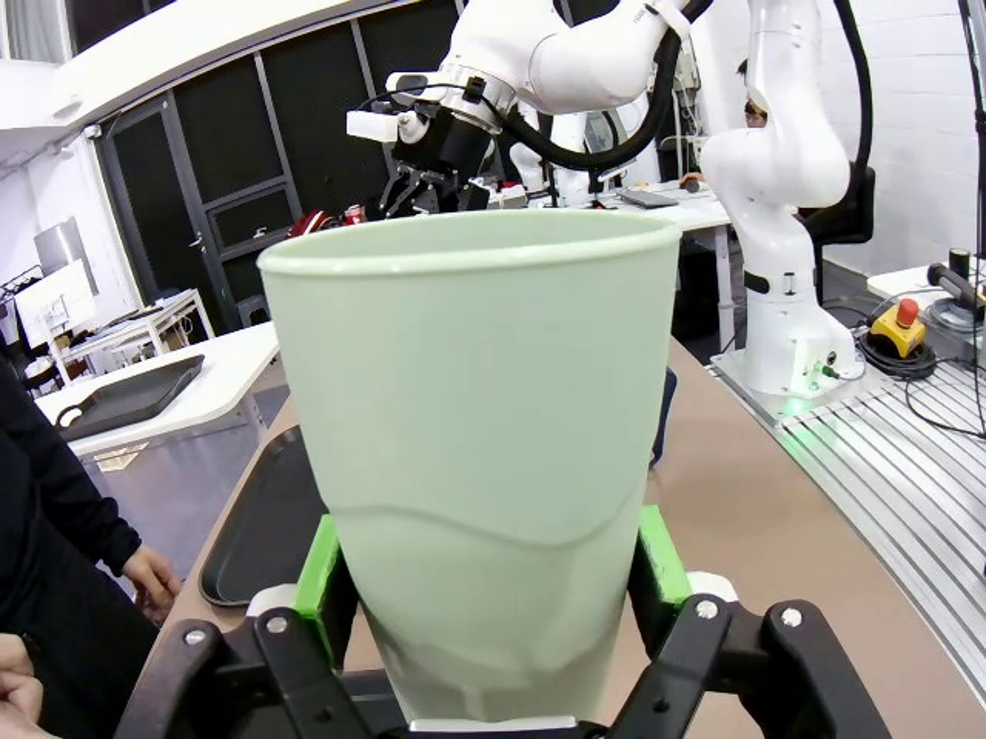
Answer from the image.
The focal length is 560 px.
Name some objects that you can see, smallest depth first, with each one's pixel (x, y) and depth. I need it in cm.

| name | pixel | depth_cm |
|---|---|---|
| black tray | [264, 542] | 51.2 |
| white desk | [912, 282] | 93.5 |
| black tray | [140, 397] | 103.0 |
| white desk | [233, 362] | 116.2 |
| white desk | [704, 211] | 195.6 |
| laptop | [644, 199] | 223.5 |
| white desk | [150, 328] | 319.9 |
| white monitor | [63, 300] | 330.4 |

